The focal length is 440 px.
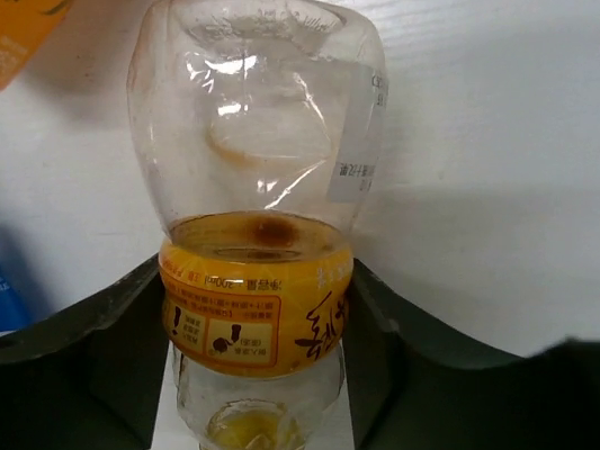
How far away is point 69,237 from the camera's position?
169mm

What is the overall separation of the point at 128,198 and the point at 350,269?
0.089 metres

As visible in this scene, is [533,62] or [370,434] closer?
[370,434]

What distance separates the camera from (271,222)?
0.127 metres

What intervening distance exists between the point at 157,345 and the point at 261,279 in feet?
0.128

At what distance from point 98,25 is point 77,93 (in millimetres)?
26

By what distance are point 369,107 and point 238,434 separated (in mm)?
104

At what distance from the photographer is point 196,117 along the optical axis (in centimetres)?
13.2

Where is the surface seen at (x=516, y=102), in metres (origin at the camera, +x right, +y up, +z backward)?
(0.067, 0.038, -0.140)

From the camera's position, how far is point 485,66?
139 millimetres

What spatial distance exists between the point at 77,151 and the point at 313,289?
11.0cm

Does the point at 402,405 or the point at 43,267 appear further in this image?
the point at 43,267

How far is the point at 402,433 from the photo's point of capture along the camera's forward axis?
76 millimetres

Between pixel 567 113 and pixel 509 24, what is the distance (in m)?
0.033

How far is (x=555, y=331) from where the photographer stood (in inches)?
6.01

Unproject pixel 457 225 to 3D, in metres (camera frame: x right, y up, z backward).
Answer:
(0.052, 0.000, -0.149)

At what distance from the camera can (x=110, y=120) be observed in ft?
0.516

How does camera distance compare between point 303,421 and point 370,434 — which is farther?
point 303,421

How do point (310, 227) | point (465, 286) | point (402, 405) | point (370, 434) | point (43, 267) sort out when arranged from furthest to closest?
point (43, 267)
point (465, 286)
point (310, 227)
point (370, 434)
point (402, 405)

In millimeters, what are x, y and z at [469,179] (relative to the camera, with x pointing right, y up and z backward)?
(55, 15, -146)

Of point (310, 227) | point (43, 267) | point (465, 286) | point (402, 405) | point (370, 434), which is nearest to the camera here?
point (402, 405)

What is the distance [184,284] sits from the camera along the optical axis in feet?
0.366

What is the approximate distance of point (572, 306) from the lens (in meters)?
0.150
